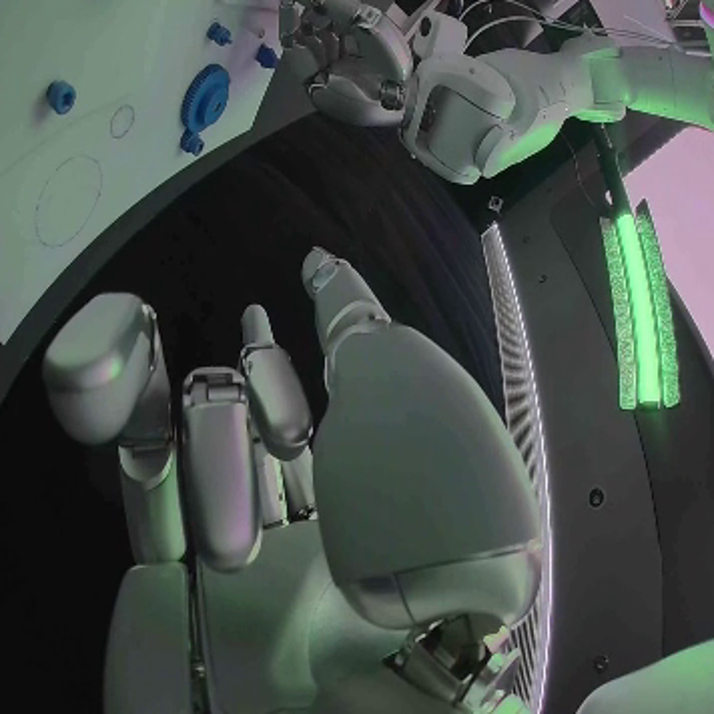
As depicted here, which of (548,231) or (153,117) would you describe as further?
(548,231)

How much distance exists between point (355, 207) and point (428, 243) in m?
0.58

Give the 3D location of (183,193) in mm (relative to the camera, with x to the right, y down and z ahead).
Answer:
(-236, -184, 298)

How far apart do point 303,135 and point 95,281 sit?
107.9 centimetres

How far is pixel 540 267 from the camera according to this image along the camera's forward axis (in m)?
1.81

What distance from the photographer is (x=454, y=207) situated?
242.6 centimetres

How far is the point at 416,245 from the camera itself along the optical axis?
1333 millimetres

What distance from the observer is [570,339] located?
4.437ft

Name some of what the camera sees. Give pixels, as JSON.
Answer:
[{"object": "palm", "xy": [259, 646]}, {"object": "board", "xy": [21, 121]}]

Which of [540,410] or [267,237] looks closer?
[267,237]

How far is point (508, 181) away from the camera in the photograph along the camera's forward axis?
2354 millimetres

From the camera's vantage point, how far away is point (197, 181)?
12.41 inches

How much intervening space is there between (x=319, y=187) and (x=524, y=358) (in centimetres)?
146.9

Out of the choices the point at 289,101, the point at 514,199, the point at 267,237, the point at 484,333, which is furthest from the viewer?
the point at 514,199

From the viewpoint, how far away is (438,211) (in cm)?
193.5

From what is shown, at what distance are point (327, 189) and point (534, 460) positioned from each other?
55.80 inches

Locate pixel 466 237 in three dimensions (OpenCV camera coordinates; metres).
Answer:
(0.996, -0.859, 2.252)

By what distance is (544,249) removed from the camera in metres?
1.85
